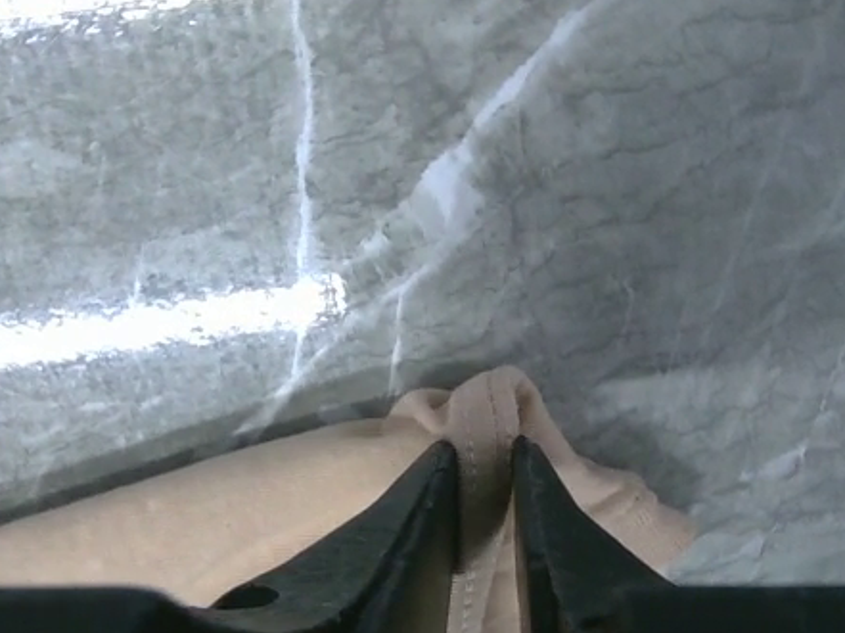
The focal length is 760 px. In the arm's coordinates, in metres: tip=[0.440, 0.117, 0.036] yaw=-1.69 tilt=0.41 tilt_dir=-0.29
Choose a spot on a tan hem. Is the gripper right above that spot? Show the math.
Tan hem: pixel (497, 390)
Going straight down, the gripper lands at: (483, 443)
Gap right in the picture ≈ 0.003 m
Gap up in the picture ≈ 0.007 m
Picture right, in the arm's axes = (cos(yaw), sin(yaw)) = (cos(-1.69), sin(-1.69)) = (-0.119, -0.993)
Picture up, in the arm's axes = (-sin(yaw), cos(yaw)) = (0.993, -0.119)
Move = gap right × picture right + gap up × picture up = 0.003 × (-0.119, -0.993) + 0.007 × (0.993, -0.119) = (0.007, -0.004) m
Goal = tip + move = (0.440, 0.117) + (0.007, -0.004) = (0.447, 0.113) m
Distance to move = √(0.007² + (-0.004)²) = 0.008 m
Lined up (within 0.02 m)? 0.008 < 0.02, so yes
